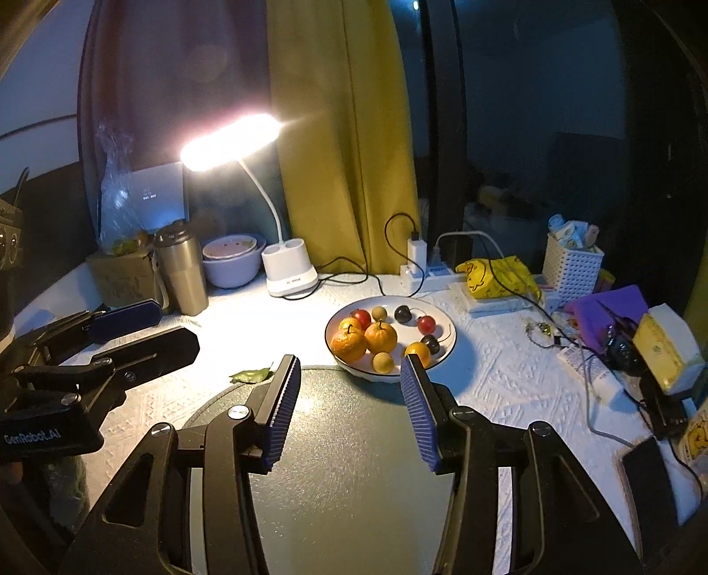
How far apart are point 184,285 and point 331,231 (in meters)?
0.300

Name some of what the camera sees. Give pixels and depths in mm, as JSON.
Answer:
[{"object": "desk", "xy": [509, 376], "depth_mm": 293}, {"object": "grey round tray", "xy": [354, 465], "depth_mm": 219}, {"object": "white bowl", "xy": [438, 312], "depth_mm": 389}]

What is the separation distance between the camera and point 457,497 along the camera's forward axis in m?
0.047

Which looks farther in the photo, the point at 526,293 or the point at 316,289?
the point at 316,289

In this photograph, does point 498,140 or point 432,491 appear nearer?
point 432,491

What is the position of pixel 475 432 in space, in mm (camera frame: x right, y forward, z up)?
(37, 66, -42)

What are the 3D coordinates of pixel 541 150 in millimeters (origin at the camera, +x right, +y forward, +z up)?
(439, 453, 320)

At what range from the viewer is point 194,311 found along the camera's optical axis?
44.8 centimetres

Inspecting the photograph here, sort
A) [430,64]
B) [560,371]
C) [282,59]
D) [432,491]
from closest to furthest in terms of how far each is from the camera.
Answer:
1. [432,491]
2. [560,371]
3. [282,59]
4. [430,64]

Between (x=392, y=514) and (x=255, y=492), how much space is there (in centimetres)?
12.6

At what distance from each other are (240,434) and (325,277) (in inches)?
19.85

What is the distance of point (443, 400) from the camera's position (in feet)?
0.282

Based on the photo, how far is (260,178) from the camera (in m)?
0.490

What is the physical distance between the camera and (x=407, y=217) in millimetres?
485

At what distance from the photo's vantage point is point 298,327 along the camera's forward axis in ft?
1.385

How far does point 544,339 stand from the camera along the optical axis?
33.6cm

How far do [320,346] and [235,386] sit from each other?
13.4 centimetres

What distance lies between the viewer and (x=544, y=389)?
0.857 feet
